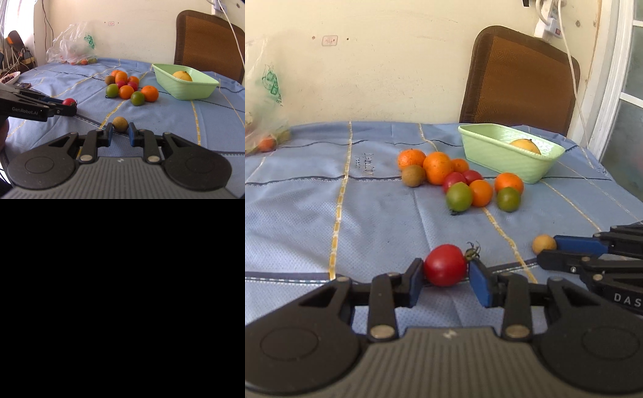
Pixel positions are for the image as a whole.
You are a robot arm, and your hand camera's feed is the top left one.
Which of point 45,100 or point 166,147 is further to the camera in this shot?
point 45,100

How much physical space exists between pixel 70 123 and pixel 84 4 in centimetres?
69.0

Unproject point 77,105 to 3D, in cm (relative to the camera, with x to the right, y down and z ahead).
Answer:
(-8.9, 1.4, 22.9)

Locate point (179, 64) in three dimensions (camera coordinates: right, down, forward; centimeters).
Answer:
(26.6, -15.0, 44.1)

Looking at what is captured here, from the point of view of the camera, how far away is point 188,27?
337mm

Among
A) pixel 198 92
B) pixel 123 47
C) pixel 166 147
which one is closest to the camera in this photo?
pixel 166 147

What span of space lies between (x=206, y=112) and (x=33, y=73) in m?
0.711

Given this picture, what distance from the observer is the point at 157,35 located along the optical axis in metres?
0.439

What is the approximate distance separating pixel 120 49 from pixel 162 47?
0.217 meters

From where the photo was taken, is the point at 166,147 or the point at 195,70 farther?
the point at 195,70

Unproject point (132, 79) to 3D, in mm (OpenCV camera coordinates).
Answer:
(33, -48, 287)

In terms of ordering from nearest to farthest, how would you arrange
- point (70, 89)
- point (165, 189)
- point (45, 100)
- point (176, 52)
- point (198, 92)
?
point (165, 189) → point (45, 100) → point (198, 92) → point (70, 89) → point (176, 52)

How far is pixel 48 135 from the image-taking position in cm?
15.3

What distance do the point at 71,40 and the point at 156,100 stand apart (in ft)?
1.797

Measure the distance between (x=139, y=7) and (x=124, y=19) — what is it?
0.097m

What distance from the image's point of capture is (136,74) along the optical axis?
0.392 metres

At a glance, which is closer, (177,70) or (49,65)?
(177,70)

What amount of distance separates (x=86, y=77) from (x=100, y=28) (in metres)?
0.352

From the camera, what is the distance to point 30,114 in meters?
0.096

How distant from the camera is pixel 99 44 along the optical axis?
1.909 feet

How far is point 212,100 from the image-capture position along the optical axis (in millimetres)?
246

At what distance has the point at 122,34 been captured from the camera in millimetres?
504

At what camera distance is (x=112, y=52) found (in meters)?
0.575
